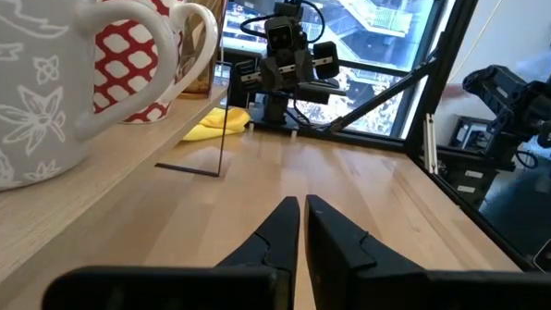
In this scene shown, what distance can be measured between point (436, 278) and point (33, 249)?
0.137m

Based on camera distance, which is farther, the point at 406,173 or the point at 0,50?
the point at 406,173

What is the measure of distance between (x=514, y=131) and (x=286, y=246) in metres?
0.956

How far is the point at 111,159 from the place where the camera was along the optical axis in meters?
0.183

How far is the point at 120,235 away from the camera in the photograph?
0.337 m

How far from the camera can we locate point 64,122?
0.142m

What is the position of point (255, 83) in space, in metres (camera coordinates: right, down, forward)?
(-0.038, -0.135, 0.568)

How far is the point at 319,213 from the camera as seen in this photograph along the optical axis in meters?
0.087

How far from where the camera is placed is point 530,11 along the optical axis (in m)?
2.936

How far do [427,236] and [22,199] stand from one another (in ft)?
1.554

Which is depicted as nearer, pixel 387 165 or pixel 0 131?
pixel 0 131

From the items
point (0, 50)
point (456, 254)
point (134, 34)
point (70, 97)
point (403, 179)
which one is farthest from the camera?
point (403, 179)

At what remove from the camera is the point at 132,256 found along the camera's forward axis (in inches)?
12.29

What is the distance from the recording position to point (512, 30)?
3.012 m

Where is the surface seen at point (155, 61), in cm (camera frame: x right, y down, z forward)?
(-9.1, -7.1, 22.6)

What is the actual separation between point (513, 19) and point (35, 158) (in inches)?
157.77

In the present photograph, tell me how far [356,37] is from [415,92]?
2.285 m

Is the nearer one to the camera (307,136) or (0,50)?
(0,50)

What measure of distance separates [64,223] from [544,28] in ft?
13.695

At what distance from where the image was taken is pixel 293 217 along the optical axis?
0.083 m

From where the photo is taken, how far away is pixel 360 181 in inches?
23.19

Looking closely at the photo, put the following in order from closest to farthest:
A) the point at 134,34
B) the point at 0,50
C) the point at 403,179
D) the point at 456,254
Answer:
the point at 0,50
the point at 134,34
the point at 456,254
the point at 403,179

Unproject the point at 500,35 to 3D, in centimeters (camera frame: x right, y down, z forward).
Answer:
(230.0, -121.8, 304.3)
